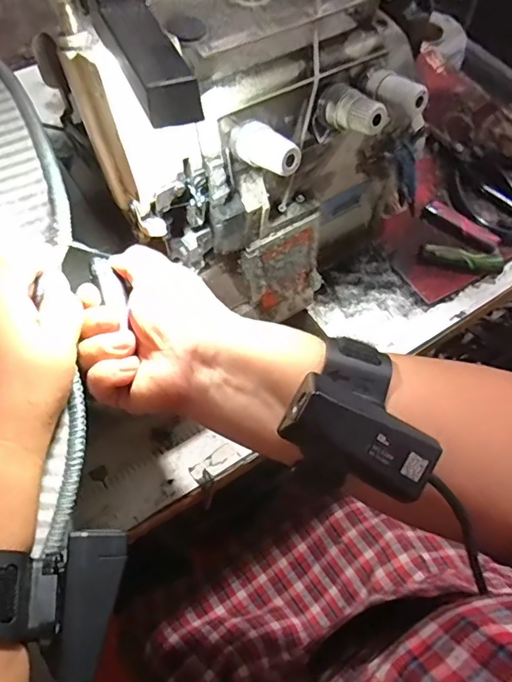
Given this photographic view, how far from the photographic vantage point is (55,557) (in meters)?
0.23

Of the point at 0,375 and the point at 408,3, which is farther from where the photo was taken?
the point at 408,3

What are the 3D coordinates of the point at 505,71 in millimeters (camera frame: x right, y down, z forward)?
(706, -758, 1525)

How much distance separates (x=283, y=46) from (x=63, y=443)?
10.63 inches

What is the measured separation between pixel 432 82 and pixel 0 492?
664 mm

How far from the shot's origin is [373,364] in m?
0.26

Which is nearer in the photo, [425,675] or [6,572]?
[6,572]

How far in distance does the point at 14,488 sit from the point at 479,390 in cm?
24.1

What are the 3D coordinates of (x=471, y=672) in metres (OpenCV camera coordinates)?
(0.092, 0.142, 0.204)

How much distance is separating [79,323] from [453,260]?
373mm

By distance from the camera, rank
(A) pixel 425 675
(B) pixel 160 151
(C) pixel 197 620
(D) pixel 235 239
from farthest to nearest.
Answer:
(C) pixel 197 620 > (D) pixel 235 239 > (B) pixel 160 151 > (A) pixel 425 675

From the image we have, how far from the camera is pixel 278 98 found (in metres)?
0.32

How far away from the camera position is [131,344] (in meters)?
0.27

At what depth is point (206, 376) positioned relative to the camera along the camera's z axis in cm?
25.7

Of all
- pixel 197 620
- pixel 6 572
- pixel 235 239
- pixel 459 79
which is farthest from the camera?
pixel 459 79

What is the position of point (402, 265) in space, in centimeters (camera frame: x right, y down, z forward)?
(14.4, -7.2, 50.7)

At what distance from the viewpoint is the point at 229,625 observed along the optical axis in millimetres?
535

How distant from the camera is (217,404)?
10.17 inches

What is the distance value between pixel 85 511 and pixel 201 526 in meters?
0.61

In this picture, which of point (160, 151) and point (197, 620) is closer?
point (160, 151)

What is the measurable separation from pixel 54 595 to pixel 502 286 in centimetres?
47.5

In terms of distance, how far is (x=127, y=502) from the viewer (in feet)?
1.23

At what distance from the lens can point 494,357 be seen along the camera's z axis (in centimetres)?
76.6
